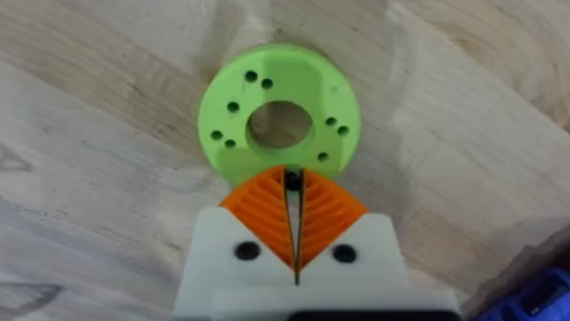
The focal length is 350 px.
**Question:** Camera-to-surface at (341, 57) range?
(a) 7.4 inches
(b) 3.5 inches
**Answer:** a

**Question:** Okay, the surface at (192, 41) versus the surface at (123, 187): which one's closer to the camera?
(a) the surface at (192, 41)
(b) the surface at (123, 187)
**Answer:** a

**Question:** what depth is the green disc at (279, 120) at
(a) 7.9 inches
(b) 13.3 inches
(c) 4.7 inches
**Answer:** a

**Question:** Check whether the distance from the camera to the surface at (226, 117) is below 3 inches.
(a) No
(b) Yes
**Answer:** a

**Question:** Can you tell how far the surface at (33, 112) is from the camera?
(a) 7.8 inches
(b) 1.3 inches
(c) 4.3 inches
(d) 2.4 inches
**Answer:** a

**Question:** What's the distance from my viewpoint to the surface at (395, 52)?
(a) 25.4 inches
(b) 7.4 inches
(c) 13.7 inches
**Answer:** b

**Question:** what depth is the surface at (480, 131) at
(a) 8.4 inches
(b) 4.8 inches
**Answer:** a

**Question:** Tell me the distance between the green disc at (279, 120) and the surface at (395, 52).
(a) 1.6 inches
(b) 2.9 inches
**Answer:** b

